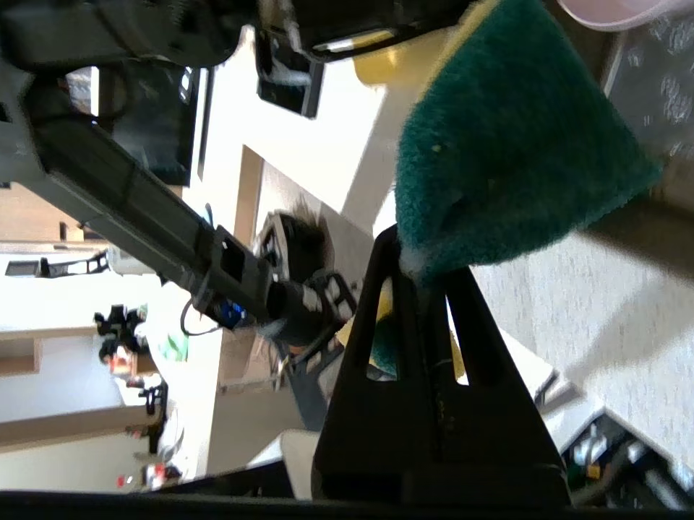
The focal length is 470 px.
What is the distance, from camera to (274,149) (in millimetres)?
876

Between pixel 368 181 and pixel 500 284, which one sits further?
pixel 368 181

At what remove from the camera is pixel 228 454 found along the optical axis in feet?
5.421

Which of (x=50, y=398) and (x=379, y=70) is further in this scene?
(x=50, y=398)

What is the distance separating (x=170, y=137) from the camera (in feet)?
4.325

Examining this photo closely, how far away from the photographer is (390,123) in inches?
21.22

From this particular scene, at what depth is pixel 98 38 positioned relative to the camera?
1.029 feet

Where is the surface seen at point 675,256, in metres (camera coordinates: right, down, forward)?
(0.212, -0.003, 0.285)

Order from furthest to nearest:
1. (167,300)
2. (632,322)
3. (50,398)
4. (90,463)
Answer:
(50,398)
(90,463)
(167,300)
(632,322)

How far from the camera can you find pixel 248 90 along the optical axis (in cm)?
104.2

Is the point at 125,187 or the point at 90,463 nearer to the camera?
the point at 125,187

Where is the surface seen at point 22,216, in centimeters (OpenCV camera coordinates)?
(-202.4, -27.2, 297.2)

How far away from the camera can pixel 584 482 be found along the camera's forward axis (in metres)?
0.927

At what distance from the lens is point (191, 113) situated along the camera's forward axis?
51.43 inches

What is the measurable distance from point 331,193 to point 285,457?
16.46 inches

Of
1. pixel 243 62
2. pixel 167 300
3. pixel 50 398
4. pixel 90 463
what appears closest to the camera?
pixel 243 62

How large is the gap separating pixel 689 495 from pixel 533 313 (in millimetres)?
758

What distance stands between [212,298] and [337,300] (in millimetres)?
201

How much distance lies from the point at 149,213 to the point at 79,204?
6.0 cm

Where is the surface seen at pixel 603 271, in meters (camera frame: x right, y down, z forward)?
(0.171, 0.008, 0.297)

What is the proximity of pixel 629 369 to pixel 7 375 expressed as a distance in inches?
217.62

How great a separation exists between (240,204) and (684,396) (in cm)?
108.1

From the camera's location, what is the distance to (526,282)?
14.00 inches
